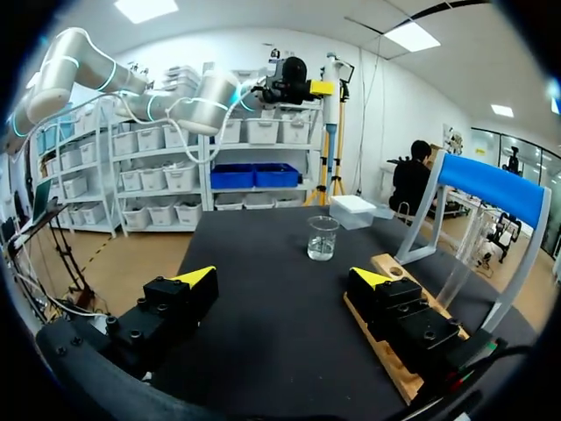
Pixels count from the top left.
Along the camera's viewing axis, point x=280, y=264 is 0.37 metres out.
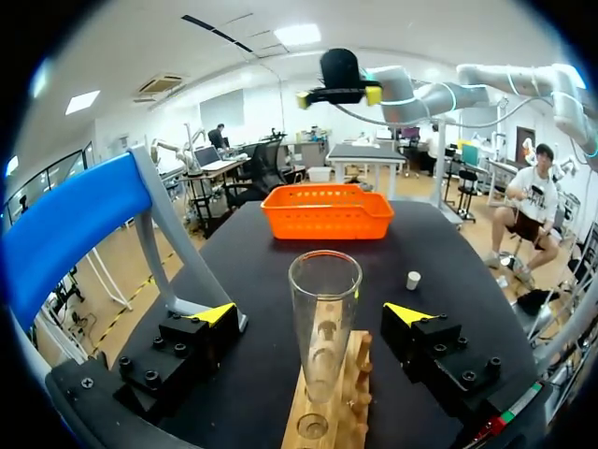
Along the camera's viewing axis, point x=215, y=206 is 2.35 metres out.
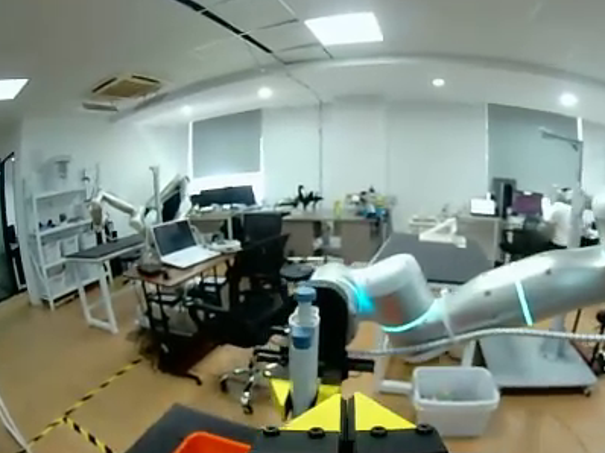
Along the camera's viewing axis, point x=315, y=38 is 2.80 metres out.
